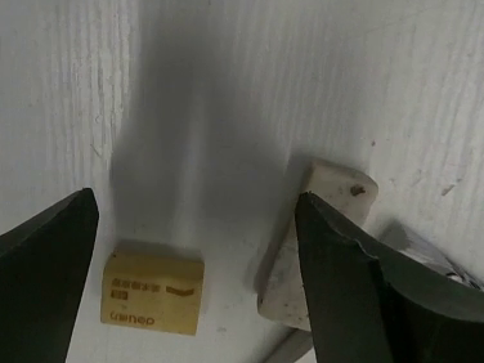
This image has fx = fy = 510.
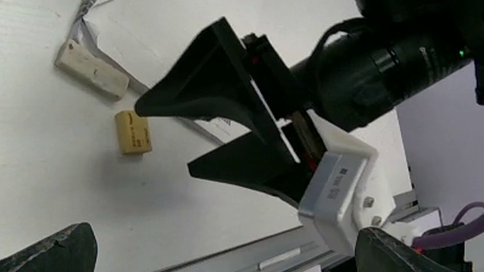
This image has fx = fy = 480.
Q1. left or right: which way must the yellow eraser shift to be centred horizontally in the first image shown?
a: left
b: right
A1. b

